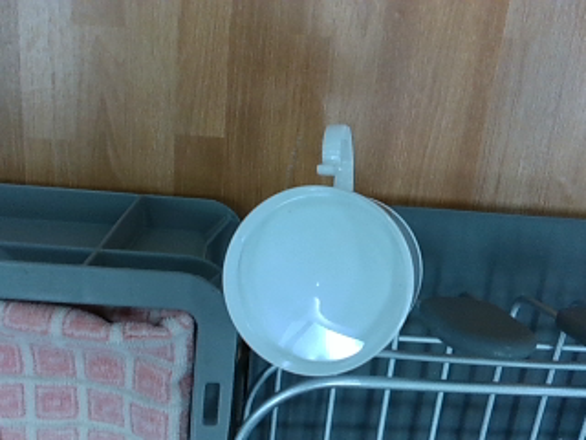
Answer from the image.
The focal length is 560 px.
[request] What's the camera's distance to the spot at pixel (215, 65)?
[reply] 30.3 centimeters, roughly.
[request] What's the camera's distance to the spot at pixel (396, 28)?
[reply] 30.4 centimeters, roughly.
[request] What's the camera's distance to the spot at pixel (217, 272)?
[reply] 22.9 centimeters, roughly.
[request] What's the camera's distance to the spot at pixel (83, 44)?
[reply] 29.6 centimeters, roughly.
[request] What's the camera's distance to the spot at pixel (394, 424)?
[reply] 34.6 centimeters, roughly.
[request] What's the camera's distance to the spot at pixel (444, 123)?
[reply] 32.0 centimeters, roughly.
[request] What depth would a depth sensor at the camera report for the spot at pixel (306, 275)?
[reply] Around 19.6 centimeters.
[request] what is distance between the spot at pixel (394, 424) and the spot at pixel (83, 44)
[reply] 28.1 centimeters or so.
